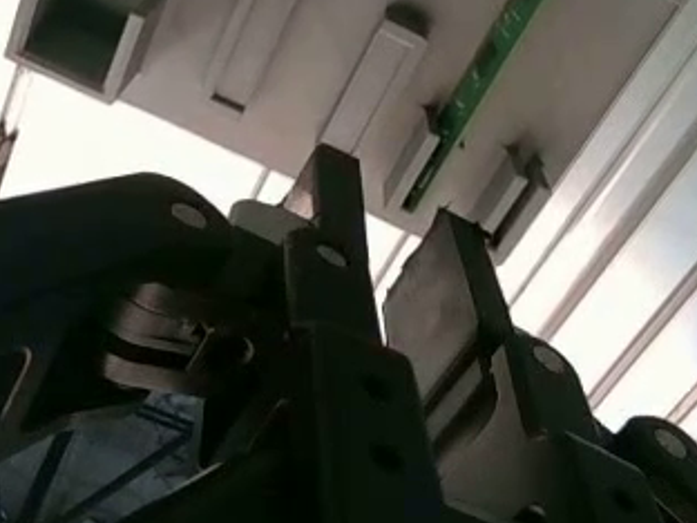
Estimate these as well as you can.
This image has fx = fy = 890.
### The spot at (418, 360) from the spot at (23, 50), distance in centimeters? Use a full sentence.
A string stretched from the spot at (418, 360) to the spot at (23, 50) would measure 20.4 cm.

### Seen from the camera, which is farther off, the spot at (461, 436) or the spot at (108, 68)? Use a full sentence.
Looking at the spot at (461, 436) and the spot at (108, 68), the one further back is the spot at (108, 68).

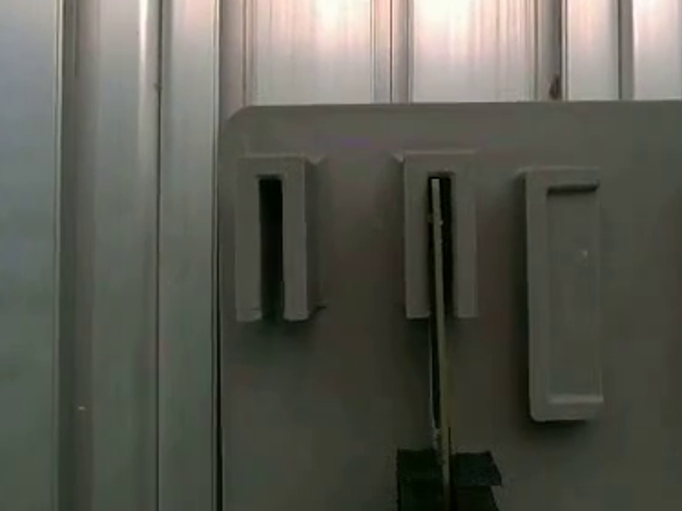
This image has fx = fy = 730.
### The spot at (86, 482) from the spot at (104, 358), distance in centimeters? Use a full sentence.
A string stretched from the spot at (86, 482) to the spot at (104, 358) would measure 3.2 cm.

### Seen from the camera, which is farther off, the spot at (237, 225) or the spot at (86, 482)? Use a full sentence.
Looking at the spot at (237, 225) and the spot at (86, 482), the one further back is the spot at (86, 482).

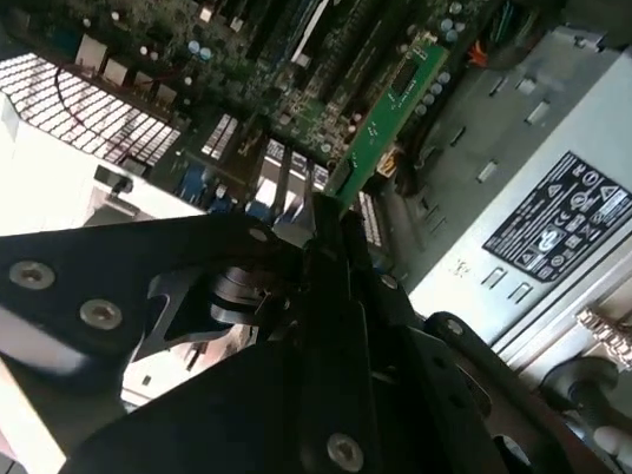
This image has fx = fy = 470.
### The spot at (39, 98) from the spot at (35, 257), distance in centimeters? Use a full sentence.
A string stretched from the spot at (39, 98) to the spot at (35, 257) would measure 24.1 cm.

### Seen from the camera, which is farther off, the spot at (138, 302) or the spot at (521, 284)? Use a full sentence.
Looking at the spot at (138, 302) and the spot at (521, 284), the one further back is the spot at (521, 284).

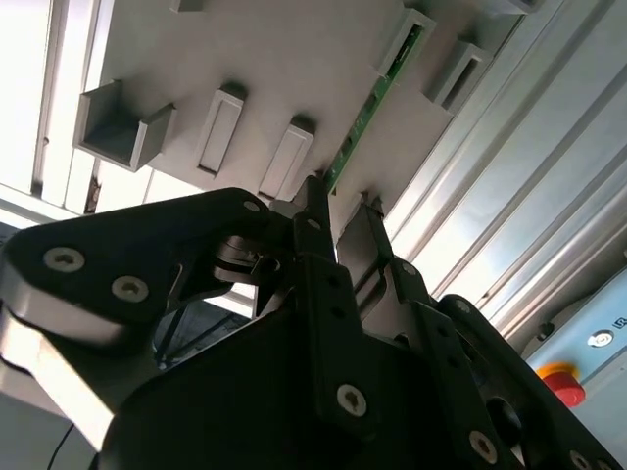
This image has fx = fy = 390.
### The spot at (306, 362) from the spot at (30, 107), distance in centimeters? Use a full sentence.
A string stretched from the spot at (306, 362) to the spot at (30, 107) would measure 28.6 cm.

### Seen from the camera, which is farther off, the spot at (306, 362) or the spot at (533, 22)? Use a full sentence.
Looking at the spot at (306, 362) and the spot at (533, 22), the one further back is the spot at (533, 22).

